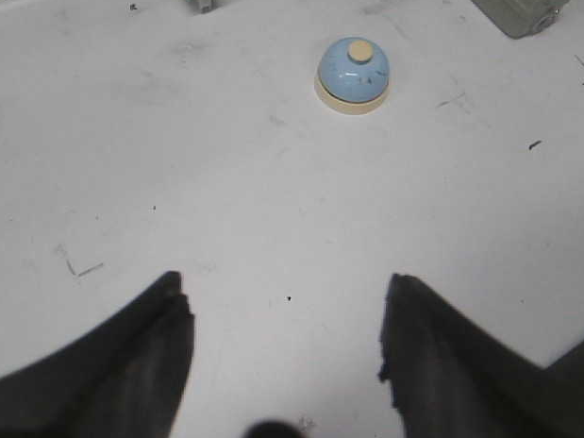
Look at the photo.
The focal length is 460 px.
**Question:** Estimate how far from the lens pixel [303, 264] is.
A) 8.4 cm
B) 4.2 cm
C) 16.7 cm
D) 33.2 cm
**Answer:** D

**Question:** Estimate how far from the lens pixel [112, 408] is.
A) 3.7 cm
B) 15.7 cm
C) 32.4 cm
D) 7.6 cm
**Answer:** D

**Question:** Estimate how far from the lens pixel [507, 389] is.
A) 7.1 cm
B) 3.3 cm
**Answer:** A

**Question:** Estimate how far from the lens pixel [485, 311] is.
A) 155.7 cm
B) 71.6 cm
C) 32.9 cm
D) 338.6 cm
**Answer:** C

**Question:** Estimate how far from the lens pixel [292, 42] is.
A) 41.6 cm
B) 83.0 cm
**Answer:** A

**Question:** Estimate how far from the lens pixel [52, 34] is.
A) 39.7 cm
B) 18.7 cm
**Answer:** A

